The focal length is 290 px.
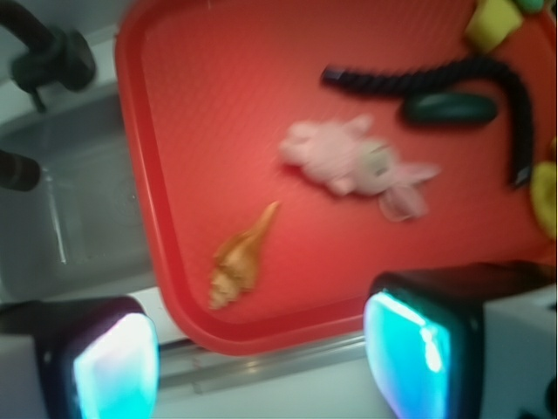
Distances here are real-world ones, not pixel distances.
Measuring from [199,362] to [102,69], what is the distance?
10.31 inches

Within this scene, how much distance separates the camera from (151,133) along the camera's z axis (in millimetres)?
225

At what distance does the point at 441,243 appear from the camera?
208 millimetres

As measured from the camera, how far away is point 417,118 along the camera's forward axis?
0.21 m

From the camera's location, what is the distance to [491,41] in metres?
0.21

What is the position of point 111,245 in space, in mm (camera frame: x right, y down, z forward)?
(-128, 27, 235)

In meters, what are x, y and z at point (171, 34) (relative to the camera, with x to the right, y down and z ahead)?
(-0.081, -0.154, 0.238)

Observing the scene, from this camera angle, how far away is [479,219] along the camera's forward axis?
207 mm

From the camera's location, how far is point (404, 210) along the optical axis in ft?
0.68

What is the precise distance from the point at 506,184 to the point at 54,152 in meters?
0.38

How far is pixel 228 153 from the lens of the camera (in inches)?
8.80

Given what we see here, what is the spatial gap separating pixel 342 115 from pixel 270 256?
121 millimetres

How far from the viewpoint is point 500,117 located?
211mm

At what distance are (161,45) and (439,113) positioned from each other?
231 millimetres

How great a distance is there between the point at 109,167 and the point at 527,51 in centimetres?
37.1

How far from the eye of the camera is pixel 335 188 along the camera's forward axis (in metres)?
0.20

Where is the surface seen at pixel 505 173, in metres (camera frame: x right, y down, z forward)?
(0.185, -0.031, 0.208)

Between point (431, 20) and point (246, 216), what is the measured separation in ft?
0.73
